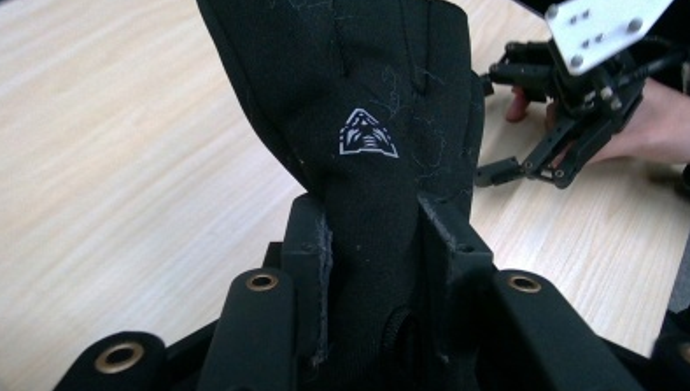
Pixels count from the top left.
direct distance the white logo @ 368,135–pixel 515,63:
285 mm
direct distance pixel 11,256–pixel 4,162:
75 mm
direct distance pixel 333,319–pixel 382,170:
36 mm
direct distance pixel 508,34–pixel 219,90:
321 mm
